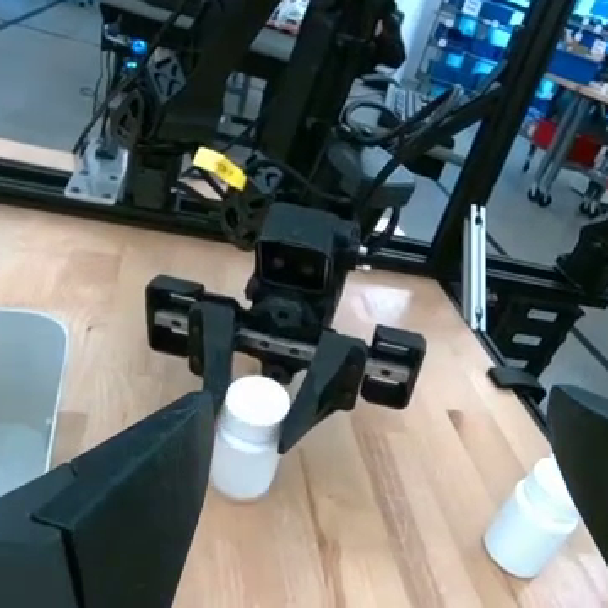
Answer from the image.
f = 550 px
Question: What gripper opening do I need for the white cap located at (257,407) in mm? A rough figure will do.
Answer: 34 mm

